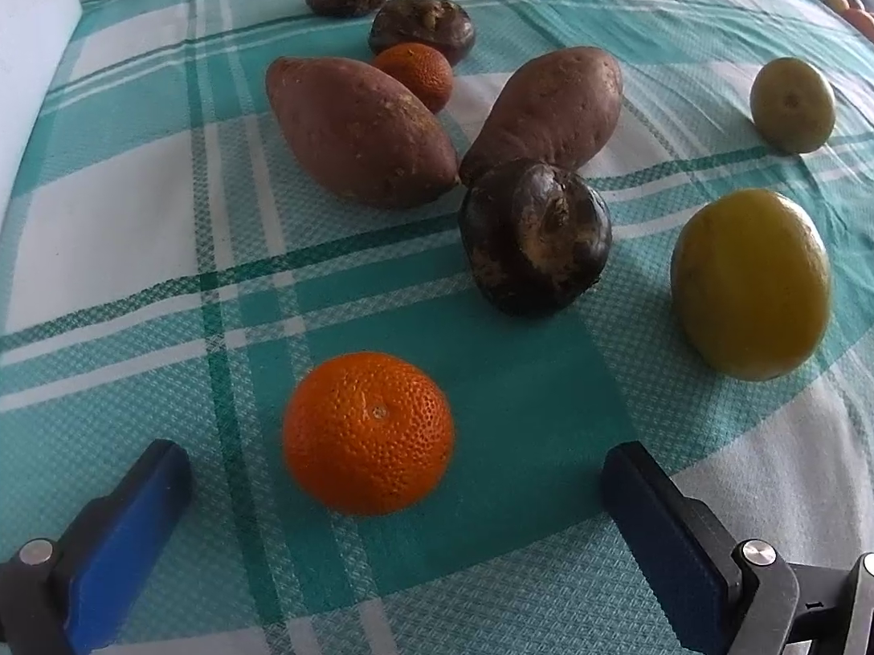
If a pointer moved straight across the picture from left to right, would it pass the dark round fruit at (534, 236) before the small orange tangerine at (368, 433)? no
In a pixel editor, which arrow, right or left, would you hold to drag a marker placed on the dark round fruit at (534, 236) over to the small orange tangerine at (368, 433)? left
